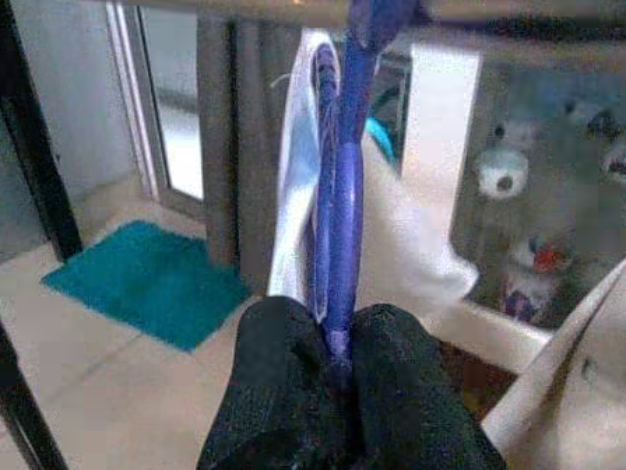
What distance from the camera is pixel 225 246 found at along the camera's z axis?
108.3cm

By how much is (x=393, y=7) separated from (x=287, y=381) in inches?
1.99

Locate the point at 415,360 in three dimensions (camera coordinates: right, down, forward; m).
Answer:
(0.014, 0.017, 0.077)

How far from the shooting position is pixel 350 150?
0.09 meters

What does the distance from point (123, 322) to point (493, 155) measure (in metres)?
0.81

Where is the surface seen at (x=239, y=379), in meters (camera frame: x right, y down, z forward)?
(-0.010, 0.019, 0.072)

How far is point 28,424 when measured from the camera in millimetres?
361

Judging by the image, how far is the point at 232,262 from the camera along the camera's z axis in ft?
3.59

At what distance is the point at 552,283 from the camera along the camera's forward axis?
61.4cm

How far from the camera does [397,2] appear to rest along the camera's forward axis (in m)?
0.07

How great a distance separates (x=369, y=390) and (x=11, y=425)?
1.202 ft

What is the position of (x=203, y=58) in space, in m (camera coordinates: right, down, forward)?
(-0.184, -0.290, 0.929)

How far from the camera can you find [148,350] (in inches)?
41.78

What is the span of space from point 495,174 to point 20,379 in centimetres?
50.5

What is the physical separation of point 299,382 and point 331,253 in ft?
0.09

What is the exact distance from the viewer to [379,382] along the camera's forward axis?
0.240 feet

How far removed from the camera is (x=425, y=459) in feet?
0.20
